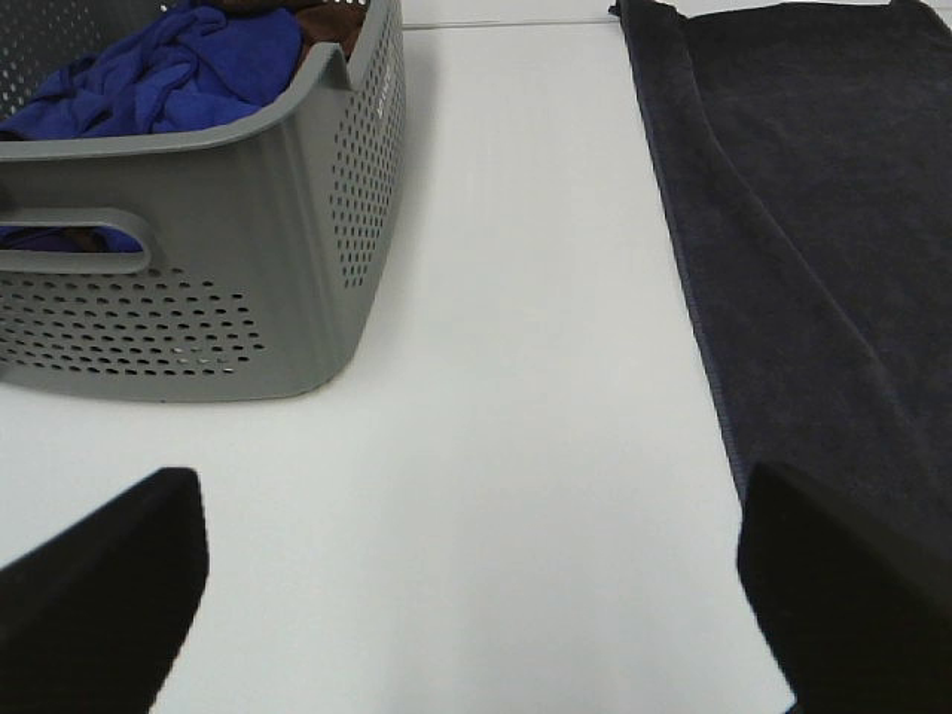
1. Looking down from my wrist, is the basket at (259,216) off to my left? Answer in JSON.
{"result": true}
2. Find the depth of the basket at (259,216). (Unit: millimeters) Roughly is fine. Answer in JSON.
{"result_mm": 306}
